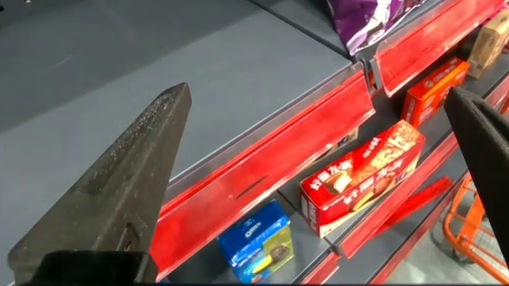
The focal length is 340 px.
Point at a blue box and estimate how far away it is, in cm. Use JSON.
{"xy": [255, 242], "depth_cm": 46.5}
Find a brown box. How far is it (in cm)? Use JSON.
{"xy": [496, 31], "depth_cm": 75.3}
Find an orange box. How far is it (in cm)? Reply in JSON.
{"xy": [427, 94], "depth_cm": 69.6}
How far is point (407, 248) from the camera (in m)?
0.99
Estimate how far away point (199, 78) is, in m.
0.27
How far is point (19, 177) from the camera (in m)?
0.21
